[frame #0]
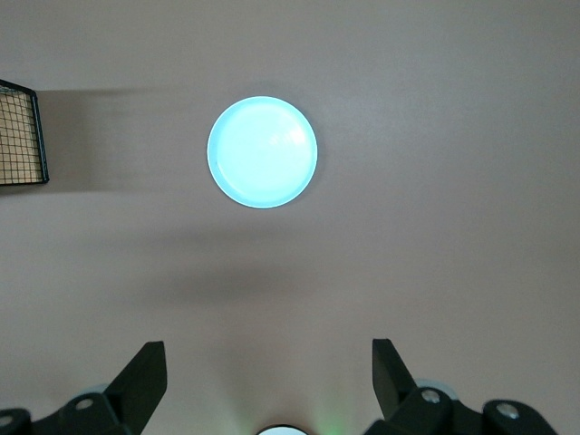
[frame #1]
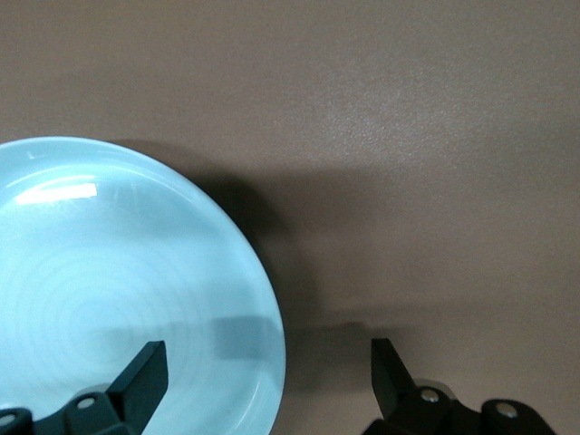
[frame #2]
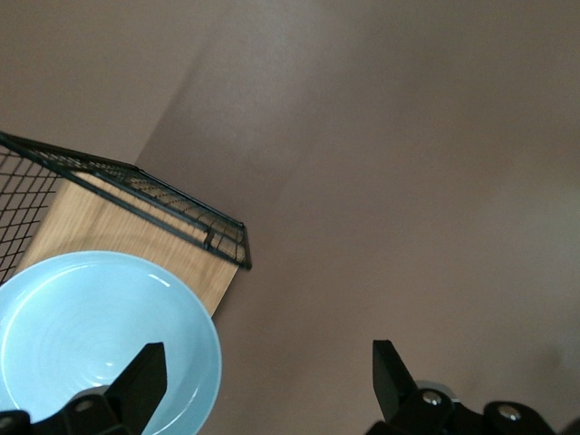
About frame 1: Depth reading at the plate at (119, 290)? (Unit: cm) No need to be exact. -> Roughly 17cm from the viewpoint.
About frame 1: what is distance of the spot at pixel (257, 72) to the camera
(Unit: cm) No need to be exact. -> Looks like 15cm.
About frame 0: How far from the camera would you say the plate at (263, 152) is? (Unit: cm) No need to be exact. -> 60cm.
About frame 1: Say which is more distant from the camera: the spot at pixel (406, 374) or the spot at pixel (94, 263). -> The farther one is the spot at pixel (94, 263).
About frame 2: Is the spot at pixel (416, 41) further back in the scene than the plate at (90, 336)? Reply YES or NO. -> YES
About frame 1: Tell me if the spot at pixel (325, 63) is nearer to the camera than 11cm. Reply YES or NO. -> NO
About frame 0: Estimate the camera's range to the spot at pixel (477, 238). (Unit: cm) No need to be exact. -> Approximately 62cm.
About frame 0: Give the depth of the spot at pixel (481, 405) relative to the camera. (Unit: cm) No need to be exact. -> I'd say 67cm.
